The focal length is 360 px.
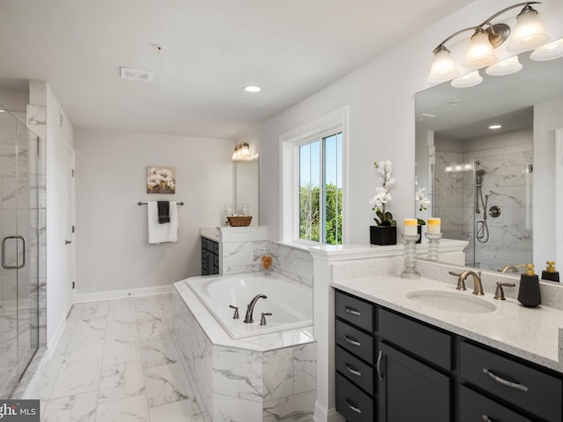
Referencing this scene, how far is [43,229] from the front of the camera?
3.08 m

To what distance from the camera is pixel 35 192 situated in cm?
293

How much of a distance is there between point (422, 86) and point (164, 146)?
4.02m

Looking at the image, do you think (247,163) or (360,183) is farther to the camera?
(247,163)

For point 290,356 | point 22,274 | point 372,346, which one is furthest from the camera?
point 22,274

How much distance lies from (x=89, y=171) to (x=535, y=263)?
16.6 feet

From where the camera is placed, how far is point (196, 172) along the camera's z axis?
547 cm

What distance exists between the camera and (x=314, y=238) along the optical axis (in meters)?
3.81

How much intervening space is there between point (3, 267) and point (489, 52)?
296cm

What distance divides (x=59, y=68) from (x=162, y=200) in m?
2.63

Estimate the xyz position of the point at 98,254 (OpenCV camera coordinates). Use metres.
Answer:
(-2.51, 0.59, 4.98)

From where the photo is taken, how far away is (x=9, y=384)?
233 cm

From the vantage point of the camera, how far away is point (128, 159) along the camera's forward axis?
509 cm

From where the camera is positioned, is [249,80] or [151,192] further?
[151,192]

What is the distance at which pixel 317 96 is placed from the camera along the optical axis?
132 inches

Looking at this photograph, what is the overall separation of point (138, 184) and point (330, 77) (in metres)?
3.36

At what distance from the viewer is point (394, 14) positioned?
202 cm

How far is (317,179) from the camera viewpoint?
3.76m

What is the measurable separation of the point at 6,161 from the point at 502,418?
287cm

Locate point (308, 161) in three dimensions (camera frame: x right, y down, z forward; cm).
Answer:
(30, -54, 391)

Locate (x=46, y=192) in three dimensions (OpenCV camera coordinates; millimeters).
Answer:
(-2026, -158, 3125)

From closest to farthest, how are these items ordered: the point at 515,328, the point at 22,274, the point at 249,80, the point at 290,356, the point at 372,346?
the point at 515,328 → the point at 372,346 → the point at 290,356 → the point at 22,274 → the point at 249,80

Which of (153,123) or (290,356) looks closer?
(290,356)
